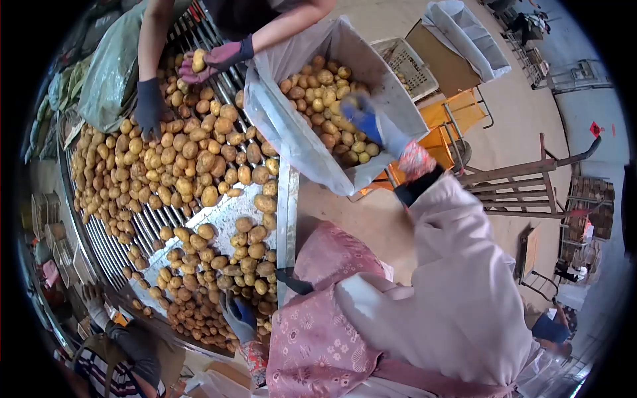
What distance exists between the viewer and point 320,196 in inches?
51.98

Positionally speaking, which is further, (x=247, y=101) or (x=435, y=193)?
(x=247, y=101)

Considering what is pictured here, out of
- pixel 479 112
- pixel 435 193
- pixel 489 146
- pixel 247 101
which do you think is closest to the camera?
pixel 435 193

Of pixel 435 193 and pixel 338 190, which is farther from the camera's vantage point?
pixel 338 190

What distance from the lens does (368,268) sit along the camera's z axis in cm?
44.3

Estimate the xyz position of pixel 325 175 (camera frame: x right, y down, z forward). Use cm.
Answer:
(-0.5, -8.5, 48.2)

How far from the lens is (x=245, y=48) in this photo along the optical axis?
0.31 metres

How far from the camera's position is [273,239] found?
55.7cm

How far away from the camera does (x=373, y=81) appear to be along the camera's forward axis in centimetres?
50.2

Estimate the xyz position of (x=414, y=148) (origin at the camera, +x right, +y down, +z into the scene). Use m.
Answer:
(0.163, -0.116, 0.345)

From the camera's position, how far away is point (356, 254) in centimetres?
48.7

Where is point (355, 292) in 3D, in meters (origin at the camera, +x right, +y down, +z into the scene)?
(0.042, 0.123, 0.287)

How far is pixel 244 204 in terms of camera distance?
519 mm

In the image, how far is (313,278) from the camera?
433 mm

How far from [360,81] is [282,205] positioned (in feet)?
1.49

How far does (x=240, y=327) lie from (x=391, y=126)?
22.88 inches

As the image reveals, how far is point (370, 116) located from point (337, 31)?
1.090 ft

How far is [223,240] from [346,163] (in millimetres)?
454

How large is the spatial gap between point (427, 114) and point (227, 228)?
97.2cm

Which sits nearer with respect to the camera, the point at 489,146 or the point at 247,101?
the point at 247,101

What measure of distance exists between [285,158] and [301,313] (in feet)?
1.13

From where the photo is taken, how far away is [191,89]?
0.41 metres

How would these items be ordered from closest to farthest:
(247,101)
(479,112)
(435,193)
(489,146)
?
1. (435,193)
2. (247,101)
3. (479,112)
4. (489,146)
